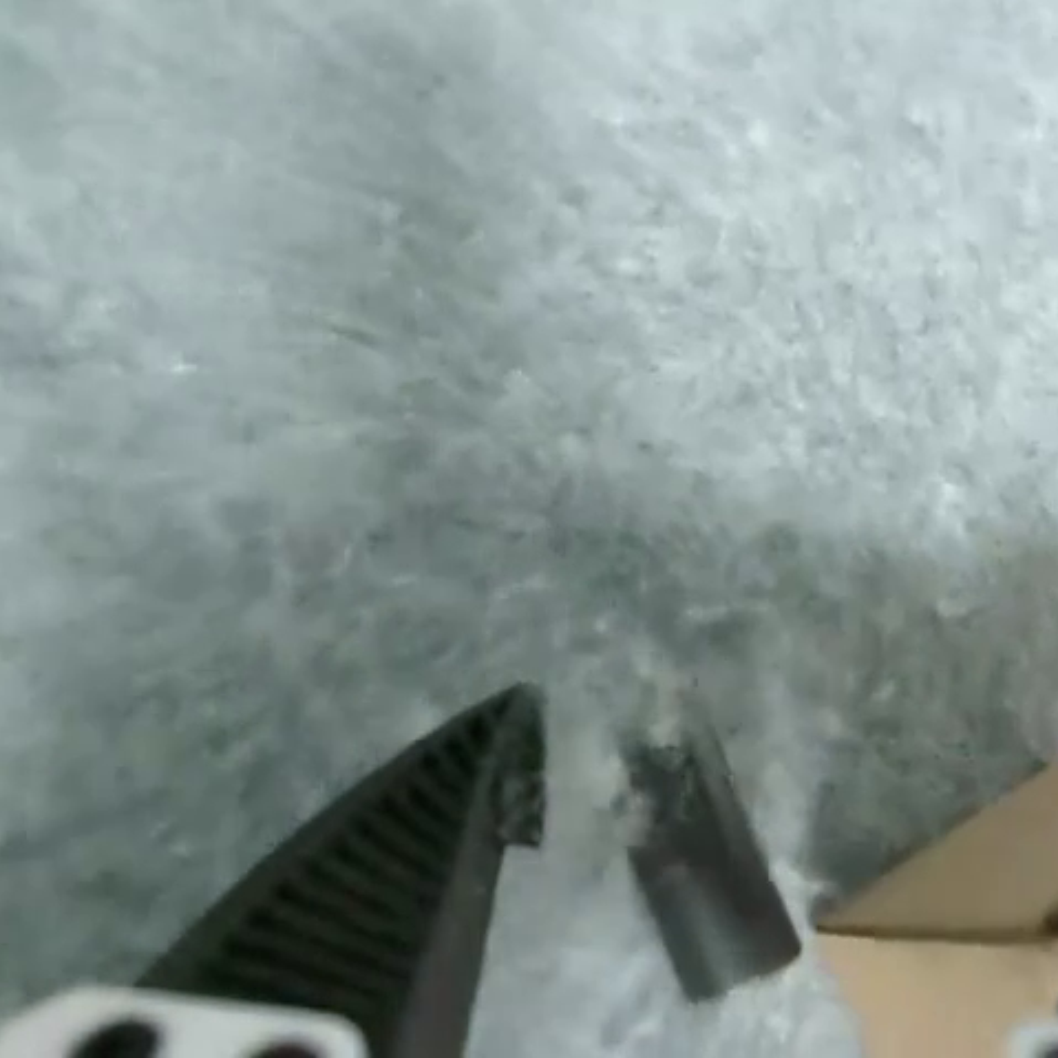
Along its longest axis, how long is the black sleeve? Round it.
4 cm
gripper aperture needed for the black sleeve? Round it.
2 cm
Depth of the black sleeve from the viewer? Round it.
14 cm
